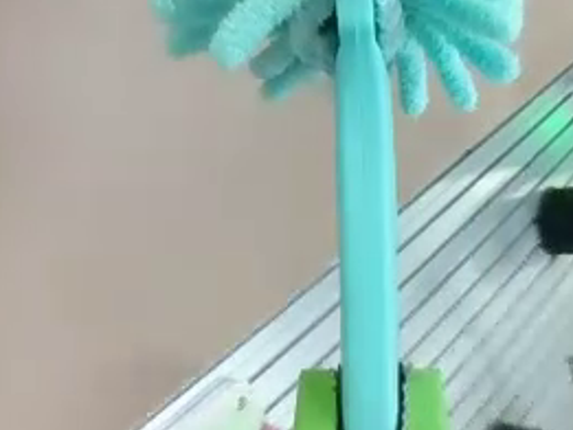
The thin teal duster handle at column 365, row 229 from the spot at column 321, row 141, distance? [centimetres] about 33.6 cm
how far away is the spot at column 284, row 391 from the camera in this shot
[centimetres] about 62.5 cm
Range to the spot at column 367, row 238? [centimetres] about 13.2 cm
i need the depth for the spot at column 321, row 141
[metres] about 0.465 m
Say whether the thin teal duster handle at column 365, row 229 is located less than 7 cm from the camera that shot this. nope
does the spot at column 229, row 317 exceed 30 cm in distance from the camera yep
